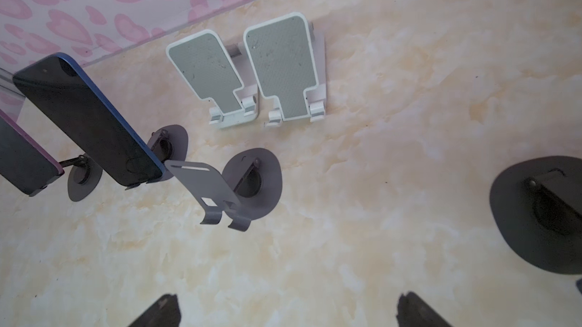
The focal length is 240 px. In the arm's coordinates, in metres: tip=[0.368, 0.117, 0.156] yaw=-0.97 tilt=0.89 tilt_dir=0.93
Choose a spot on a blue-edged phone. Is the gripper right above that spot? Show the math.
Blue-edged phone: at (90, 122)
Spot straight below the gripper: (342, 283)
Offset right in the image ≈ -0.231 m
Offset up in the image ≈ 0.147 m
Image right, in the arm's axes = (cos(yaw), sin(yaw)) = (cos(-0.97), sin(-0.97)) = (0.565, -0.825)
Image up, in the arm's axes = (-sin(yaw), cos(yaw)) = (0.825, 0.565)
Move = offset right · image right + offset up · image up = -0.231 · (0.565, -0.825) + 0.147 · (0.825, 0.565) = (-0.009, 0.274) m
New position = tip + move = (0.368, 0.117) + (-0.009, 0.274) = (0.359, 0.391) m
Distance to move = √((-0.009)² + 0.274²) = 0.274 m
Lined up (within 0.02 m)? 0.274 ≥ 0.02, so no
